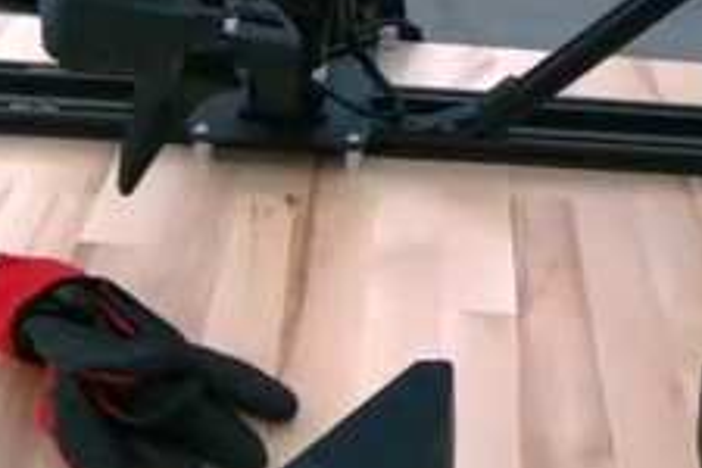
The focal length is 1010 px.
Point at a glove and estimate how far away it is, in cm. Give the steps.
Pixel: (148, 391)
Edges: (69, 462), (154, 317)
Span in pixels = sqrt((154 - 69)^2 + (462 - 317)^2) = 168 px
Actual span: about 8.2 cm
Distance = focal length * actual span / span in pixels = 1010 * 8.2 / 168 = 49.3 cm
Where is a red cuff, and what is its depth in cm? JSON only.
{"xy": [17, 279], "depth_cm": 52.6}
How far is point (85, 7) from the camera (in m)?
0.352
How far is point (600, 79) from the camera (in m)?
0.869
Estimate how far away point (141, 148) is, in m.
0.458
